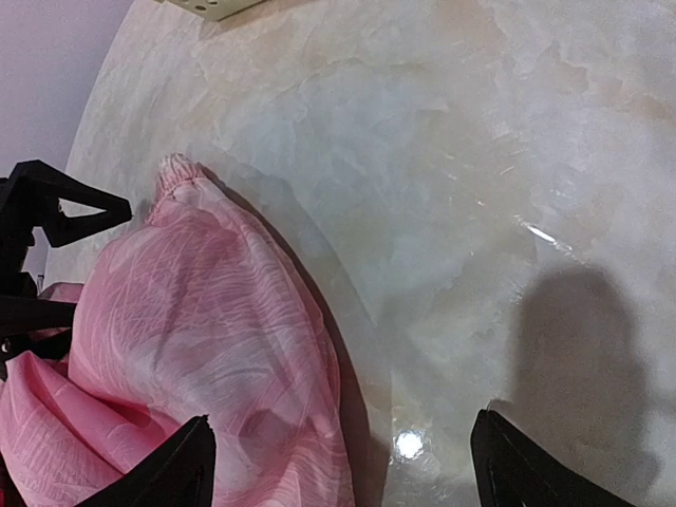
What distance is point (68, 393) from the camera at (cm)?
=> 12.7 centimetres.
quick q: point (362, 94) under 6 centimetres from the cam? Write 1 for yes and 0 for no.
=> 0
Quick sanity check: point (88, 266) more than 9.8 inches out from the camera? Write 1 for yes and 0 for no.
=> 1
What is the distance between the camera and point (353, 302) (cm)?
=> 14.1 centimetres.
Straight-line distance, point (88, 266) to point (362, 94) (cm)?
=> 35.1 centimetres.
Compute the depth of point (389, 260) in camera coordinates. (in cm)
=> 13.4 centimetres.
